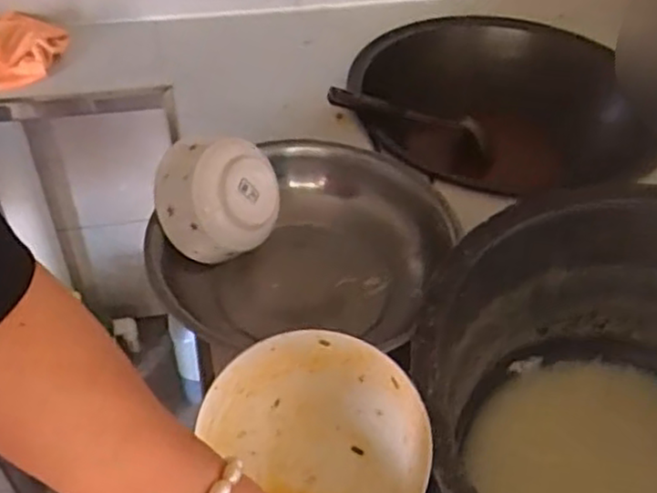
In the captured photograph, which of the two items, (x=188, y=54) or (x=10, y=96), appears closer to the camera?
(x=10, y=96)

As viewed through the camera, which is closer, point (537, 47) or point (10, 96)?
point (10, 96)

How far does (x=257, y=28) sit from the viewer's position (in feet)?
3.640

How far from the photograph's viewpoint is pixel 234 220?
65.8 cm

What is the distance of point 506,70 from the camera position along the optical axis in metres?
1.103

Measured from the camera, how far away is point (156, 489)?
0.308 meters

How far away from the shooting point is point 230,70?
1.077 m

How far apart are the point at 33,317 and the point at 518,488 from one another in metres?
0.542

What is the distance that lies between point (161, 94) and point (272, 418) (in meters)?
0.599

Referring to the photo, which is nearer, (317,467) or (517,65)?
(317,467)

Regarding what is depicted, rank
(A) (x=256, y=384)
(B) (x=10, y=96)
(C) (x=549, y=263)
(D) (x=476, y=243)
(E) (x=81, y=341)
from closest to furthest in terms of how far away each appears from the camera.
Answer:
(E) (x=81, y=341)
(A) (x=256, y=384)
(D) (x=476, y=243)
(C) (x=549, y=263)
(B) (x=10, y=96)

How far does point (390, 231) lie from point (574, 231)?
18.7 cm

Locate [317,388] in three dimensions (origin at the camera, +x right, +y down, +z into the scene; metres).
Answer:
(-0.008, 0.107, 0.520)

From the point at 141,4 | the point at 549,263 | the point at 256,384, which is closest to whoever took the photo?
the point at 256,384

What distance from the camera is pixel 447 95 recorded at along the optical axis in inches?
44.27

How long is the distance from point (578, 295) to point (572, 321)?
0.103ft

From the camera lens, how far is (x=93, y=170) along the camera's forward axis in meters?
1.235

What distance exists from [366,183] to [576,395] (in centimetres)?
31.5

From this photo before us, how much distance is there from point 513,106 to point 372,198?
46.0cm

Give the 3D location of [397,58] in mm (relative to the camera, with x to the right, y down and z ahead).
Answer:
(109, -298, 1108)

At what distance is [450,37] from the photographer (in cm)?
111.4

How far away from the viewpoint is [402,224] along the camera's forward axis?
0.712 metres

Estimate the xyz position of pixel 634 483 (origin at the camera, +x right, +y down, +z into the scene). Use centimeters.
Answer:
(29.2, 22.6, 67.4)
